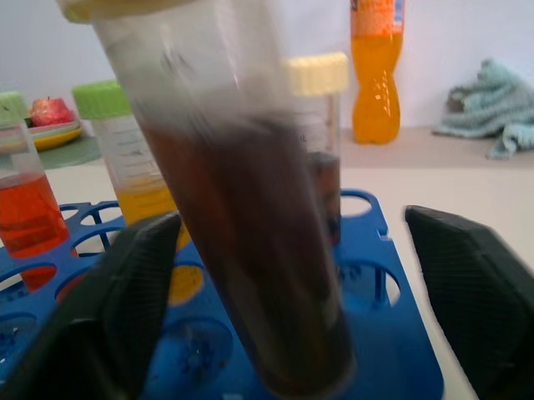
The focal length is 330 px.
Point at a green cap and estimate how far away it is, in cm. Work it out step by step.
Location: (101, 100)
Edge pixels: (98, 83), (104, 118)
Span in the image = sqrt((104 - 98)**2 + (118 - 83)**2) = 36 px
Physical span ~ 1.2 cm
Distance from the camera = focal length * physical span / span in the image = 330 * 1.2 / 36 = 11.0 cm
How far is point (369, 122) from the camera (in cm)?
41.3
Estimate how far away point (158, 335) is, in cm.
7.8
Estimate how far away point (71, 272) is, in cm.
14.3
